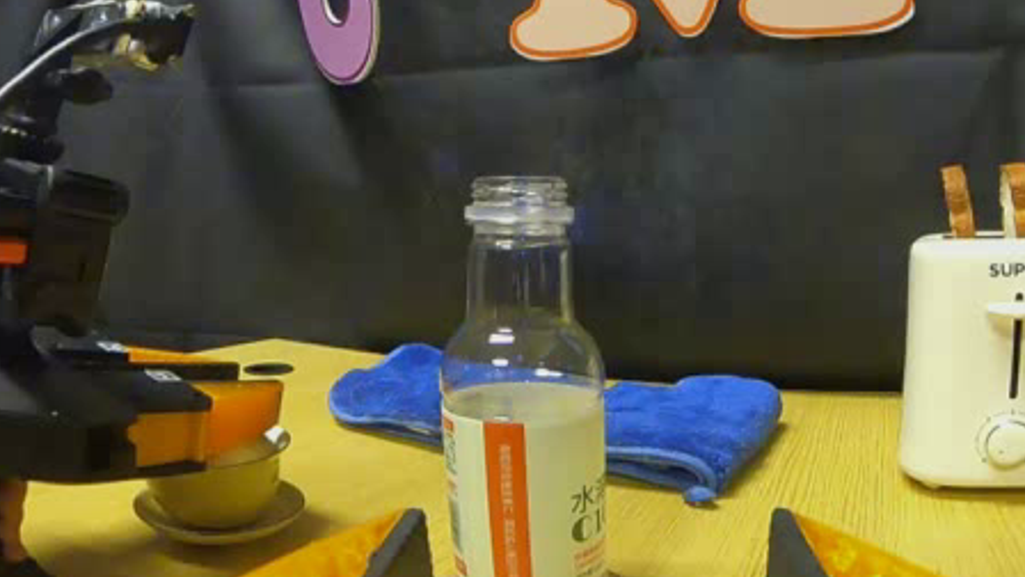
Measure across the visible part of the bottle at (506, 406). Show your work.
True span ~ 5.7 cm
Edges: (442, 406), (602, 406)
Apparent span = 602 - 442 = 160 px
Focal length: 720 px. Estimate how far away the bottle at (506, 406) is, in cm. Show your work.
Distance = focal length * true span / apparent span = 720 * 5.7 / 160 = 25.6 cm
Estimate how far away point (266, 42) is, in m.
0.777
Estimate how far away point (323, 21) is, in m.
0.740
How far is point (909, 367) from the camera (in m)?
0.423
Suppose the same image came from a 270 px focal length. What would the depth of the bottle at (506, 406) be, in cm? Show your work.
Distance = focal length * true span / apparent span = 270 * 5.7 / 160 = 9.6 cm
